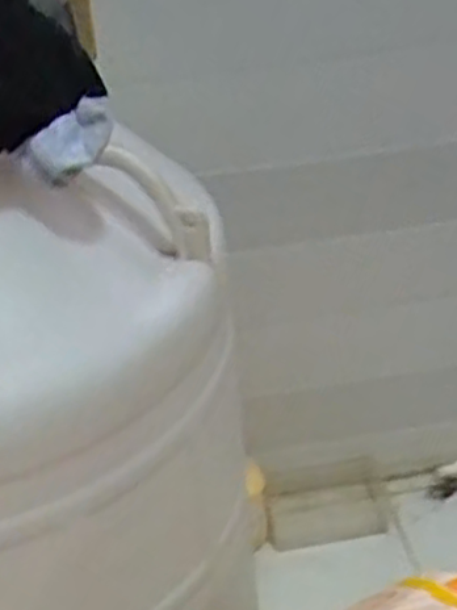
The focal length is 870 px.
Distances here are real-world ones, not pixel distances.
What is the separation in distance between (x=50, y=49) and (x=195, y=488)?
31.6 centimetres

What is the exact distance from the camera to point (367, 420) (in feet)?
3.785

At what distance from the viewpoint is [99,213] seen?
0.615m

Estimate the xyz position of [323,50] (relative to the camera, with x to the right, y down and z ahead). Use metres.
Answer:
(0.106, -0.282, 1.027)

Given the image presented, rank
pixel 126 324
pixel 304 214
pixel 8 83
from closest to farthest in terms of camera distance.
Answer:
pixel 8 83
pixel 126 324
pixel 304 214

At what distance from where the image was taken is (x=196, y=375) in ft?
2.071

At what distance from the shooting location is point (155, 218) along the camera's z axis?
2.077ft

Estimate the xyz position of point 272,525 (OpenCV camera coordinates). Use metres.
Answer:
(0.057, 0.286, 1.108)

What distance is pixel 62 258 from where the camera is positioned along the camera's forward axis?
56.0cm

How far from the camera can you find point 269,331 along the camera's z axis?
106.3cm

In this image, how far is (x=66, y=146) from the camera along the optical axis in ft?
1.726

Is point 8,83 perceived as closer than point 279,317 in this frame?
Yes

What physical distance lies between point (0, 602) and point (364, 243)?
1.970 ft

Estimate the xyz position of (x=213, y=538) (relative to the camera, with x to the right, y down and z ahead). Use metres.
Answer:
(-0.012, 0.187, 0.682)

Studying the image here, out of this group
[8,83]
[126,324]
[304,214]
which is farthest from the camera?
[304,214]

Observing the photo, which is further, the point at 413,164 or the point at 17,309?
the point at 413,164

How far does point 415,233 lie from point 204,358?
463mm

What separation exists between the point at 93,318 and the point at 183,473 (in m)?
0.139

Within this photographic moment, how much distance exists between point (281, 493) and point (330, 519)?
8.3 centimetres

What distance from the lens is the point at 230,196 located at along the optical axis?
0.936 meters

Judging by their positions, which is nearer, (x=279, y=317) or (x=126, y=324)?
(x=126, y=324)

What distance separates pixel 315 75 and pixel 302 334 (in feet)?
0.986

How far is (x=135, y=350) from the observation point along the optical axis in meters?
0.566
